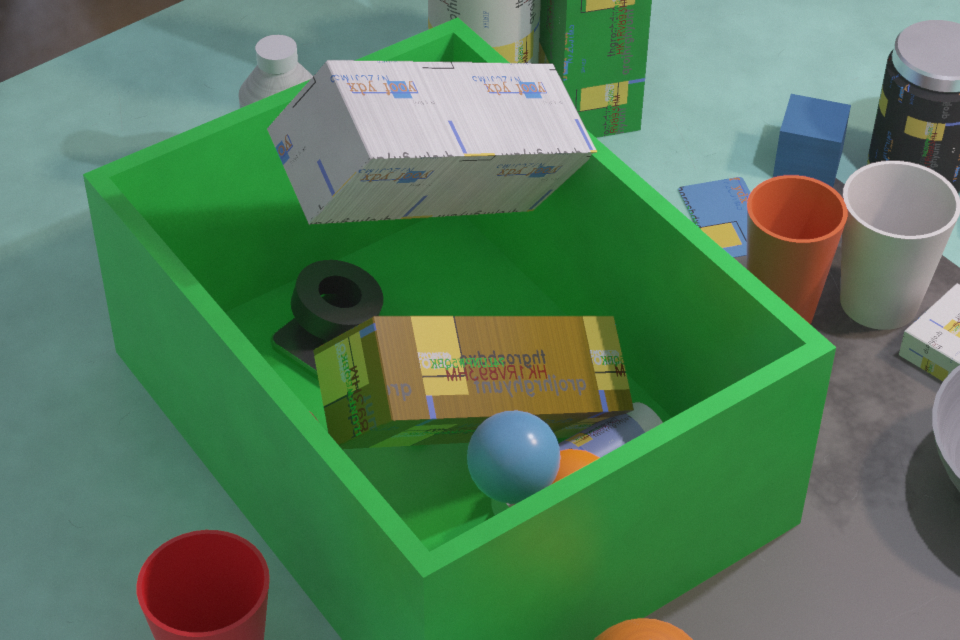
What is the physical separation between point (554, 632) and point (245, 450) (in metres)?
0.227

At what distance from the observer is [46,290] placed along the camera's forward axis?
1426 mm

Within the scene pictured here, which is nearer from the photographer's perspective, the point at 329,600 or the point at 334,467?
the point at 334,467

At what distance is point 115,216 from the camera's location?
1.238 metres

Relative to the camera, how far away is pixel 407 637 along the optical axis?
1098 mm

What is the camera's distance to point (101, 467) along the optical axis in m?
1.307

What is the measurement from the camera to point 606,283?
1.336 m

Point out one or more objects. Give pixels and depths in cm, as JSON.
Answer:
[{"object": "box", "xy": [428, 139], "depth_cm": 118.1}]

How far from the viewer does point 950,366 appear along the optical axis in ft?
4.438

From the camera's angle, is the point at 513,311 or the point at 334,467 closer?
the point at 334,467

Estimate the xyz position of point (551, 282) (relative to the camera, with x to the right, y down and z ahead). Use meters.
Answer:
(0.052, -0.027, 1.406)

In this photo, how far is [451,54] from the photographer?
138.3 cm

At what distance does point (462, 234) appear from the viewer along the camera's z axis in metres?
1.467

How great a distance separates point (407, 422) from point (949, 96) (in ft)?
1.718

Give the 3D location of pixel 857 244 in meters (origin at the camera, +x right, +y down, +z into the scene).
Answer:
(0.266, -0.053, 1.350)

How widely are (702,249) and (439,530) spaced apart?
0.254m

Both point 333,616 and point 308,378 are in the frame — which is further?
point 308,378

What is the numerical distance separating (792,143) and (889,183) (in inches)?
4.84
